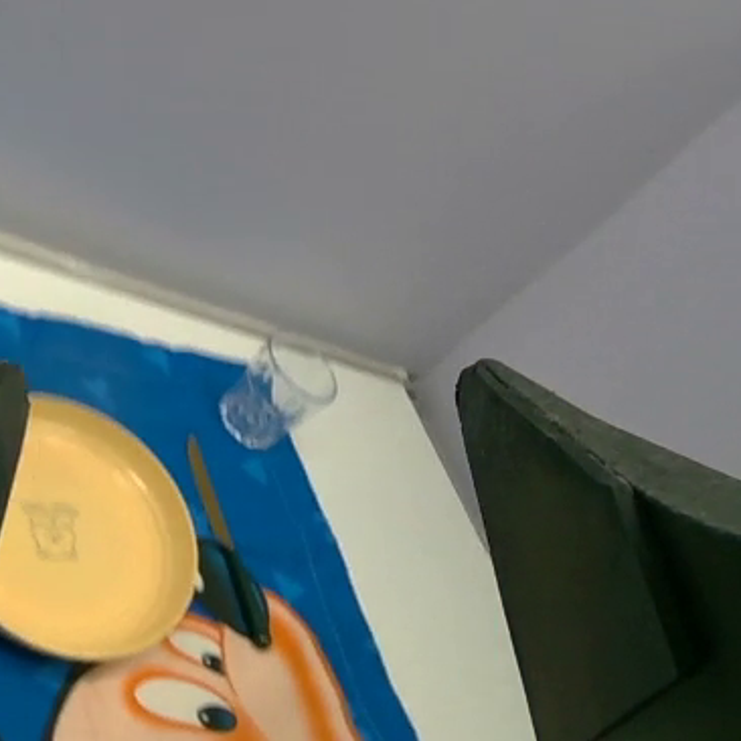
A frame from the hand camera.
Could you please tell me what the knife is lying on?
The knife is lying on a blue mat with a cartoon character printed on it.

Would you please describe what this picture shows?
A yellow plate, a knife with a dark handle and a clear glass are on a blue cartoon-print mat on a white surface by a plain wall, with dark gripper fingers at the edges of the view.

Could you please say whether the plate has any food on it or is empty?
The plate is empty.

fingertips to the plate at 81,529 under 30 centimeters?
no

